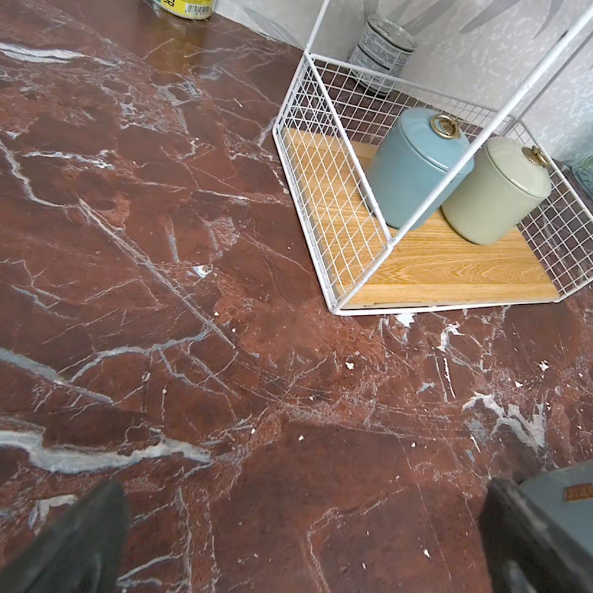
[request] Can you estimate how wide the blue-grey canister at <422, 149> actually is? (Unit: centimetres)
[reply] around 5.7 centimeters
